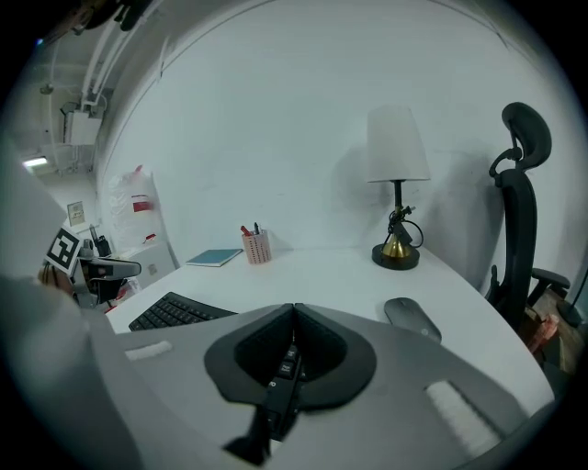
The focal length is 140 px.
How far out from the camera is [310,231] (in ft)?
1.577

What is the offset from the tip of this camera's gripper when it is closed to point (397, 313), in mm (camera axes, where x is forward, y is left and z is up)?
(54, -160, -65)

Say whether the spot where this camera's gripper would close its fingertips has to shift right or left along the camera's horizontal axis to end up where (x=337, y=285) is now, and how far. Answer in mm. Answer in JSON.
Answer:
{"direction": "right", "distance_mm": 102}

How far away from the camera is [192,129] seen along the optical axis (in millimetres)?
488

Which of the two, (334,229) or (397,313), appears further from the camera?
(334,229)

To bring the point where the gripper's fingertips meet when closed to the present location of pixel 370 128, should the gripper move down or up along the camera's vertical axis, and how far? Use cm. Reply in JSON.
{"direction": "up", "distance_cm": 30.1}

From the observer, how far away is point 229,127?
0.446 meters

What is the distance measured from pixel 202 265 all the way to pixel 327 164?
57.3 centimetres

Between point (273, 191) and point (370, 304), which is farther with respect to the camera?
point (273, 191)

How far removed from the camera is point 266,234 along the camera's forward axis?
449 millimetres

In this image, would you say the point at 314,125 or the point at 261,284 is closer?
the point at 261,284

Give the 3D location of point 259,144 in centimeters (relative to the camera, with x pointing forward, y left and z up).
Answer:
(44.1, 12.3, 32.2)

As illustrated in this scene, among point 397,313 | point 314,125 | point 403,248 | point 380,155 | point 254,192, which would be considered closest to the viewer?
point 397,313

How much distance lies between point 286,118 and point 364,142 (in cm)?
27.0

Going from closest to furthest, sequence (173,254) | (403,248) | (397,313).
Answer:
(397,313) < (403,248) < (173,254)

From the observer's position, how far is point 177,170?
0.574 metres

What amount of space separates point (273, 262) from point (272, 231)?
0.417ft

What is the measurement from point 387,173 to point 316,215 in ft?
0.837

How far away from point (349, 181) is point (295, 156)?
194 mm

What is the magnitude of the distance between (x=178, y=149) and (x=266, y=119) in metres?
0.528

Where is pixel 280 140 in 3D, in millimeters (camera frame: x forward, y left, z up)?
(420, 45, 318)

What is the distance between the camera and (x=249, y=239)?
1.388ft

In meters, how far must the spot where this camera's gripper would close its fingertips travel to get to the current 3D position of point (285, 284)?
0.226

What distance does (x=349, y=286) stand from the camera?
275mm

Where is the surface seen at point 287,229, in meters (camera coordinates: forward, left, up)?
(0.502, 0.024, 0.015)

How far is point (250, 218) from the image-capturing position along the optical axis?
0.529 meters

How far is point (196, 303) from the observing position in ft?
0.789
